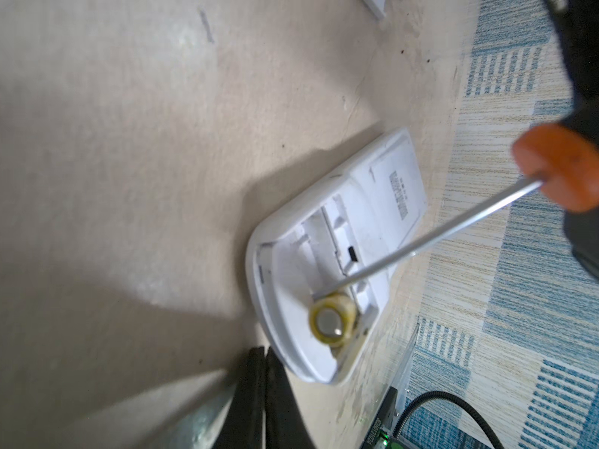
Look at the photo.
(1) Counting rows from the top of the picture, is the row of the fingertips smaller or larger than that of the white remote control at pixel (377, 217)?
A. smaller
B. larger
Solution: B. larger
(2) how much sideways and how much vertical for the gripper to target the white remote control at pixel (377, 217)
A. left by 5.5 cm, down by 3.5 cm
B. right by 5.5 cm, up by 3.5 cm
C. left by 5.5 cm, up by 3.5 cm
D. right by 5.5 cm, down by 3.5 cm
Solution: B. right by 5.5 cm, up by 3.5 cm
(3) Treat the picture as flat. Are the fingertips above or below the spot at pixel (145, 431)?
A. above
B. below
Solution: A. above
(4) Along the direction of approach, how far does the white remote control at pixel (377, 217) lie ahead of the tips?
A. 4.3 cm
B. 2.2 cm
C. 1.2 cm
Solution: A. 4.3 cm
